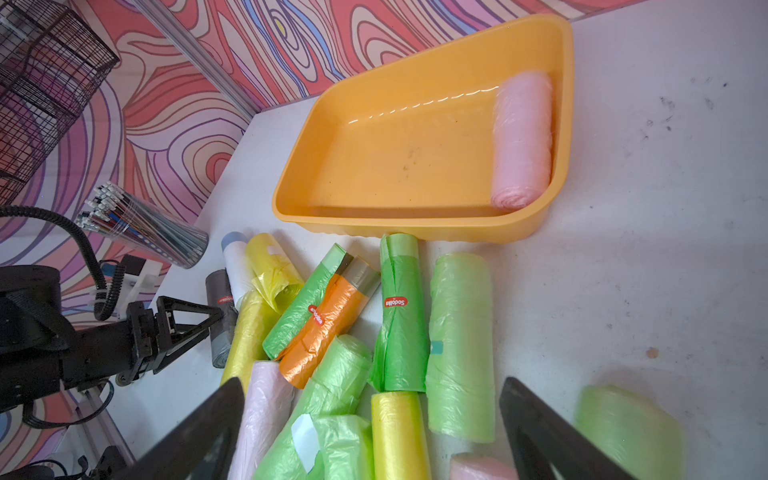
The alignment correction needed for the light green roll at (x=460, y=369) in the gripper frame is 6.9 centimetres right and 9.1 centimetres down.
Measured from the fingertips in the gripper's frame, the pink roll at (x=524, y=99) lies 16.0 centimetres right, 8.5 centimetres up and 25.4 centimetres forward.
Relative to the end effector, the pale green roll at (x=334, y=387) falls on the left.
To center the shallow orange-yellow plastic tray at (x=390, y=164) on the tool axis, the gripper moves 2.6 centimetres right and 0.2 centimetres up.
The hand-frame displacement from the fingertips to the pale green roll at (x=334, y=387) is 3.6 centimetres left, 14.3 centimetres down and 10.8 centimetres forward.
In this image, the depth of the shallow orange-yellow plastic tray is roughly 40.7 centimetres.
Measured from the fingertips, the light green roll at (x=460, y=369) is 14.2 centimetres away.
